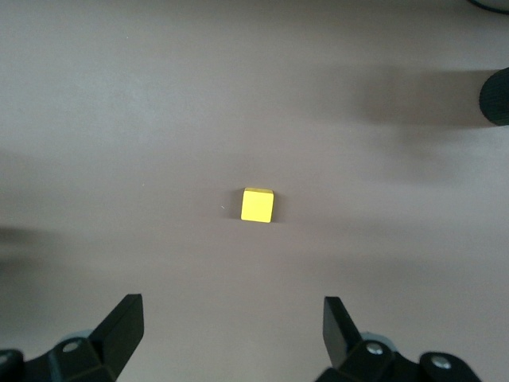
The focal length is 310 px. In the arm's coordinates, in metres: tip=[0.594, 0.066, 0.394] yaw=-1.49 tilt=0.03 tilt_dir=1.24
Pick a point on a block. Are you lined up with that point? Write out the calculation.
Block: at (258, 205)
Where the gripper would land: (253, 206)
Gap right in the picture: about 0.008 m
Gap up in the picture: about 0.000 m
Picture right, in the arm's axes = (cos(yaw), sin(yaw)) = (cos(-1.49), sin(-1.49)) = (0.081, -0.997)
Picture up, in the arm's axes = (-sin(yaw), cos(yaw)) = (0.997, 0.081)
Move = gap right * picture right + gap up * picture up = 0.008 * (0.081, -0.997) + 0.000 * (0.997, 0.081) = (0.001, -0.008) m
Goal = tip + move = (0.594, 0.066) + (0.001, -0.008) = (0.595, 0.058) m
Length of the move = sqrt(0.001^2 + (-0.008)^2) = 0.008 m
Lined up (within 0.02 m)? 0.008 < 0.02, so yes
